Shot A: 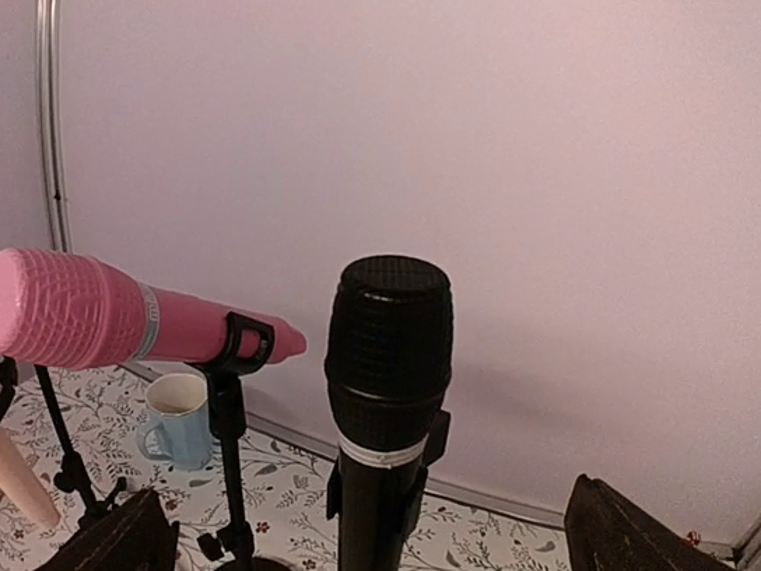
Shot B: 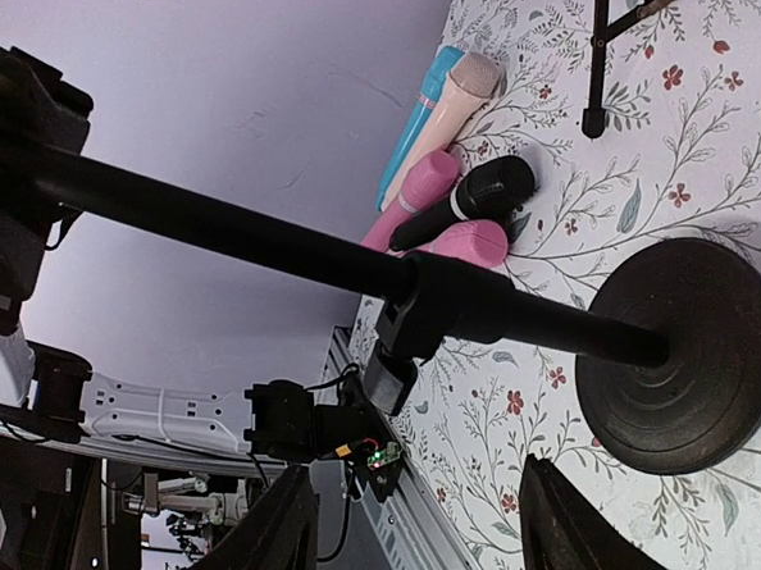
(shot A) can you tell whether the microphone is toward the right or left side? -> Left
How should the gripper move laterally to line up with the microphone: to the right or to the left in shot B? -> Right
